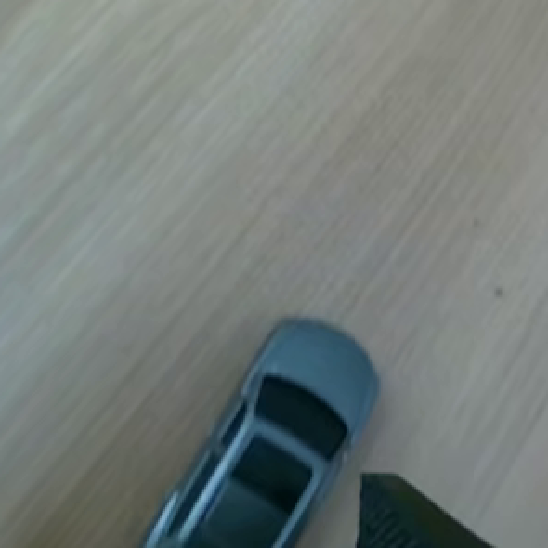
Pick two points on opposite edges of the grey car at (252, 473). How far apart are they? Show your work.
True size ≈ 2.4 cm
Opposite edges: (205, 445), (313, 510)
Size in the image = √((313 − 205)² + (510 − 445)²) = 126 px
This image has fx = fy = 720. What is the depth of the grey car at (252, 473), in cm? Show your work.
Distance from the camera = focal length × true size ÷ size in the image = 720 × 2.4 ÷ 126 = 13.7 cm
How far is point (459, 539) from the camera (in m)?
0.089
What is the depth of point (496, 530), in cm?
16.0
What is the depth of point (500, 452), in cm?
16.5
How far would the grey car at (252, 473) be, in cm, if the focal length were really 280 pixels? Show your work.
Distance from the camera = focal length × true size ÷ size in the image = 280 × 2.4 ÷ 126 = 5.3 cm
